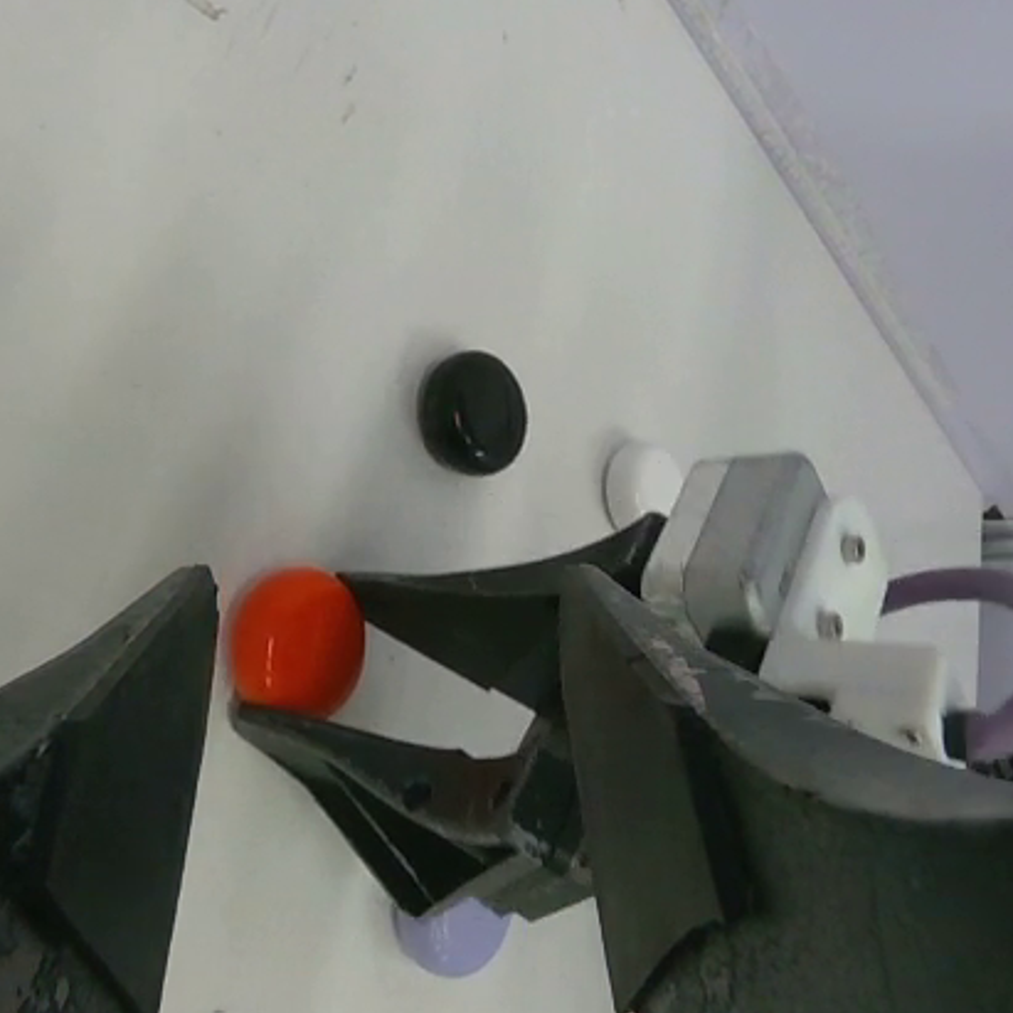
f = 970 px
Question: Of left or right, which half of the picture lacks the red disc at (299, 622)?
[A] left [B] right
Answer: [B] right

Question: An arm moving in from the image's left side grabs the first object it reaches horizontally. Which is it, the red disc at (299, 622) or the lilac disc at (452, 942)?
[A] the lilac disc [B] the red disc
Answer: [B] the red disc

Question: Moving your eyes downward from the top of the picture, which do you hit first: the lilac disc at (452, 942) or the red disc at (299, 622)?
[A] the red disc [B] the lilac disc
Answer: [A] the red disc

